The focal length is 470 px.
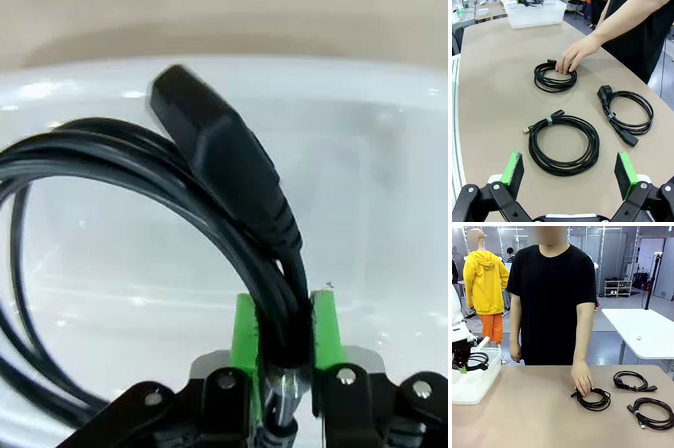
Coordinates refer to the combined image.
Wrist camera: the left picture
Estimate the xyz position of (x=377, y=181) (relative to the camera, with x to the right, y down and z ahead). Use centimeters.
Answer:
(8.7, -2.4, 25.4)

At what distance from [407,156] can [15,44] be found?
250mm

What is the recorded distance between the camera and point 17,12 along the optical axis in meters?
0.25

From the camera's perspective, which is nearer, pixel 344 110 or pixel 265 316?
pixel 265 316

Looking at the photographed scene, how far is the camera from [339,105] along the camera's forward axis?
23.7cm

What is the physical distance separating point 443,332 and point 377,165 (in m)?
0.14

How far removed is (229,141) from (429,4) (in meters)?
0.17

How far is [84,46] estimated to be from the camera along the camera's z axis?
0.26m

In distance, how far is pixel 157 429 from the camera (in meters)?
0.10

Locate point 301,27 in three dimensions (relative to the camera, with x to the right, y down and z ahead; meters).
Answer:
(0.038, -0.103, 0.228)

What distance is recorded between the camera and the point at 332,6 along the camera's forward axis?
0.720ft

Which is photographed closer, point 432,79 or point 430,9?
point 432,79

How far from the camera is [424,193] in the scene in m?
0.25

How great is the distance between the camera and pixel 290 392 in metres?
0.14

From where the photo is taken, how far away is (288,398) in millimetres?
142

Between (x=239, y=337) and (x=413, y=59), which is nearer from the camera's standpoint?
(x=239, y=337)

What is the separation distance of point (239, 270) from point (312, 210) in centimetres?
14.8

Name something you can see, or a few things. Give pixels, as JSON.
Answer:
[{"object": "coiled black cable", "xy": [232, 170]}]
